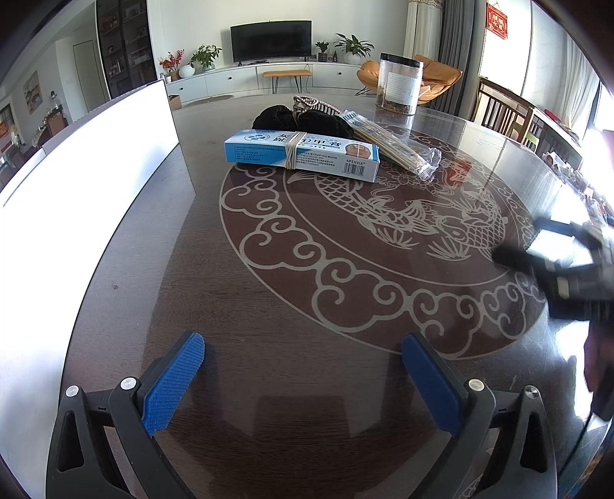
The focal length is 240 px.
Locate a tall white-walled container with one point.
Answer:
(88, 160)

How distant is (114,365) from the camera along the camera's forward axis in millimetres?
102

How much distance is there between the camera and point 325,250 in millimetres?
152

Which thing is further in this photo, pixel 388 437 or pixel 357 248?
pixel 357 248

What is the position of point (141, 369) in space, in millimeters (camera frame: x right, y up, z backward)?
(-91, -59, -103)

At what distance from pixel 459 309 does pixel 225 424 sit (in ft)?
0.488

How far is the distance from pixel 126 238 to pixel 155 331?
10.0 cm

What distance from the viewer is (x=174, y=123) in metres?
0.337

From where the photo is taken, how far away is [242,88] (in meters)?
2.053

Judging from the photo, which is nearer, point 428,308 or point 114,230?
point 428,308

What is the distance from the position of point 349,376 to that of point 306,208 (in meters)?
0.123

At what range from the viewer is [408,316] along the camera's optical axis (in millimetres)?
124

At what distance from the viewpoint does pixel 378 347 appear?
114 mm

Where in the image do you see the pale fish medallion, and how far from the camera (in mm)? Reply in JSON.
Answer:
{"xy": [345, 291], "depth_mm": 134}

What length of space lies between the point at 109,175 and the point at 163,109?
0.133 meters

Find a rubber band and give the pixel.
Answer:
[292,152]

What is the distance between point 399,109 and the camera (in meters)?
0.346

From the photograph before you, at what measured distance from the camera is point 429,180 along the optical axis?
208 mm

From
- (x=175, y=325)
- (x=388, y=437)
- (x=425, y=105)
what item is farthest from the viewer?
(x=425, y=105)

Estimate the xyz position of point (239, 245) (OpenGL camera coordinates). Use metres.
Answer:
(-0.041, 0.014, -0.155)
